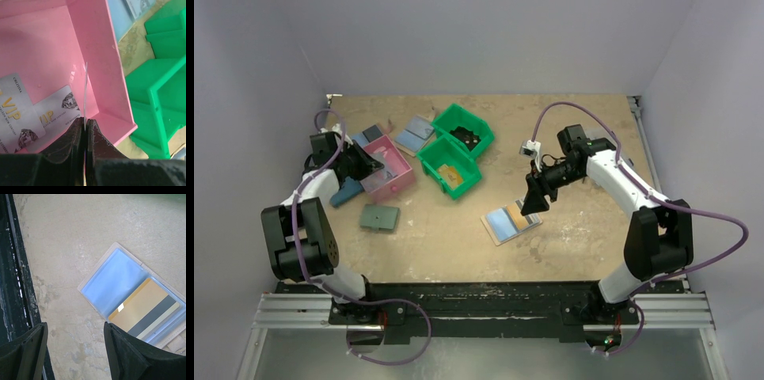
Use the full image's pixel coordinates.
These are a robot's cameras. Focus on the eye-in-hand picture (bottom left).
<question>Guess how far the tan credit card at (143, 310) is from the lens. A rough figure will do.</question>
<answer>9 inches</answer>
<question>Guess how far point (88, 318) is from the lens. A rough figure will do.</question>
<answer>12 inches</answer>
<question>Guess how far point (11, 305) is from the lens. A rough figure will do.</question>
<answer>15 inches</answer>
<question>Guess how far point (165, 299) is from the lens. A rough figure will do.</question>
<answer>9 inches</answer>
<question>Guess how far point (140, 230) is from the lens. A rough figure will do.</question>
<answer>10 inches</answer>
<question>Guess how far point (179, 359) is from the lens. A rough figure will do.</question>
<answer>2 inches</answer>
